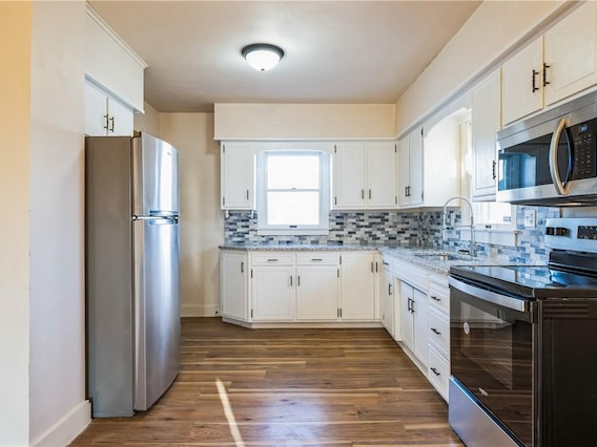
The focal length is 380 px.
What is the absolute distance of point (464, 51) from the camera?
8.33ft

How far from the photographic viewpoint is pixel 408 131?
3.94m

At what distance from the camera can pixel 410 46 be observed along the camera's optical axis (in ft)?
9.49

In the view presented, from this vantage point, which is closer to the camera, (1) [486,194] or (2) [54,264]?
(2) [54,264]

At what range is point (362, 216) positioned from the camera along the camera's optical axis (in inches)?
179

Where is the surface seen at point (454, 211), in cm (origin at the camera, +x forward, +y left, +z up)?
(351, -146, 11)

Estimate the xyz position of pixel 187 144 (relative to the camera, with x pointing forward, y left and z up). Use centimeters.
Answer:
(465, 137, 98)

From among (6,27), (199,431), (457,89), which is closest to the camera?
(6,27)

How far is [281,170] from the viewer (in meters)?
4.60

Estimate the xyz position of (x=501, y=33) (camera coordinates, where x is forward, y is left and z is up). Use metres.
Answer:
(2.06, -1.11, 1.04)

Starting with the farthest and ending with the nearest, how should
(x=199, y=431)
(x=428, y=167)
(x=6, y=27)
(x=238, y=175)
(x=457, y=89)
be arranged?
(x=238, y=175), (x=428, y=167), (x=457, y=89), (x=199, y=431), (x=6, y=27)

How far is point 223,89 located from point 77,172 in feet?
6.71

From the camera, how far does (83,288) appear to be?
7.19 ft

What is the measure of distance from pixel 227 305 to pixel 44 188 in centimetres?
268

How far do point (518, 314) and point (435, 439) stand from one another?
97cm

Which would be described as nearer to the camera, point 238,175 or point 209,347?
point 209,347

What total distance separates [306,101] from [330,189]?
1.03 m

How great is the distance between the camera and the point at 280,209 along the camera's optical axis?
463cm

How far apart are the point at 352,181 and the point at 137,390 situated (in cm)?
301

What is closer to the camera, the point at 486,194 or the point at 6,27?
the point at 6,27

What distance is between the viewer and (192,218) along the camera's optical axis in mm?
4637

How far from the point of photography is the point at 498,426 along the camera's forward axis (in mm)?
1626

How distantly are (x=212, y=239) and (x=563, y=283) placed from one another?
12.5 feet
